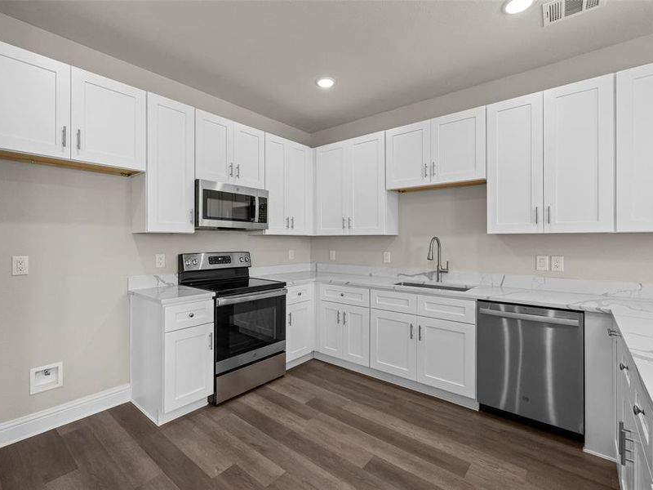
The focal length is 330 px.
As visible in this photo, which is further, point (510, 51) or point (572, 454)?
point (510, 51)

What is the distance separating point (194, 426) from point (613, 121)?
347 cm

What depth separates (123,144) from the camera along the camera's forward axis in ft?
7.51

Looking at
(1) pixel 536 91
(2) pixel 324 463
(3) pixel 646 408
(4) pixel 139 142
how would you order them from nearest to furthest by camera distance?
1. (3) pixel 646 408
2. (2) pixel 324 463
3. (4) pixel 139 142
4. (1) pixel 536 91

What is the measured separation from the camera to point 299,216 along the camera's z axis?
3.74 metres

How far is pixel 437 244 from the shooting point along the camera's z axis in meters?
3.29

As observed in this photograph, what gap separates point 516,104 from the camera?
8.42ft

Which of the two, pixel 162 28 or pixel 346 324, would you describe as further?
pixel 346 324

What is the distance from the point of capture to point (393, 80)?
2.96m

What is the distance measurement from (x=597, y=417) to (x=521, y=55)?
2555 mm

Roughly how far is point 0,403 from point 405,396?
2.83 meters

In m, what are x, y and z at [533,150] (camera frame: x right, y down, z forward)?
(1.52, -0.70, 2.49)

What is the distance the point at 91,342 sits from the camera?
244cm

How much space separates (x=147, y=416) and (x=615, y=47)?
4.37 m

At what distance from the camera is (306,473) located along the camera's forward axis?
1876mm

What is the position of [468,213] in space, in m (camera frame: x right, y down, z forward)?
(1.30, -0.29, 3.10)

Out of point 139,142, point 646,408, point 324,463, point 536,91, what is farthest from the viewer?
point 536,91

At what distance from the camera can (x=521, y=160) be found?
2.54m

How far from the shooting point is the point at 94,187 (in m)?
2.45

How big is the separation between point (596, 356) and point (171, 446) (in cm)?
269

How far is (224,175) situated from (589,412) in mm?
3159

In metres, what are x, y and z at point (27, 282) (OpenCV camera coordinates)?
(-1.98, 0.25, 2.14)
